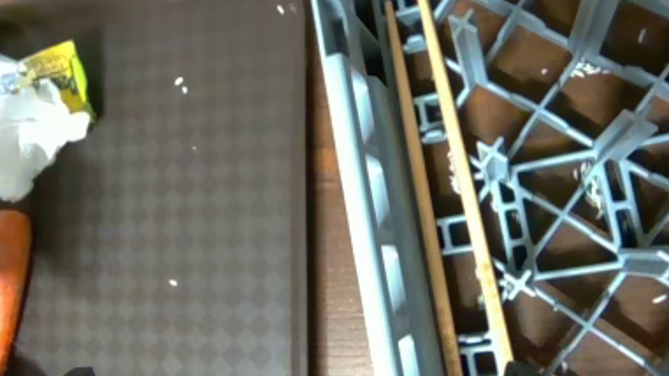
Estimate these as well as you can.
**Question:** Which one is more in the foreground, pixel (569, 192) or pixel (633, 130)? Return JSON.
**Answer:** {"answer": "pixel (633, 130)"}

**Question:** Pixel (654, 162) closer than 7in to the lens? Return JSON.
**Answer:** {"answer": false}

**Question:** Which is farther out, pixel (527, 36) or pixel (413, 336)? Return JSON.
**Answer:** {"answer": "pixel (527, 36)"}

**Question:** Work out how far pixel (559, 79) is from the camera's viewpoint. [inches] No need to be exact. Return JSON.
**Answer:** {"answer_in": 11}

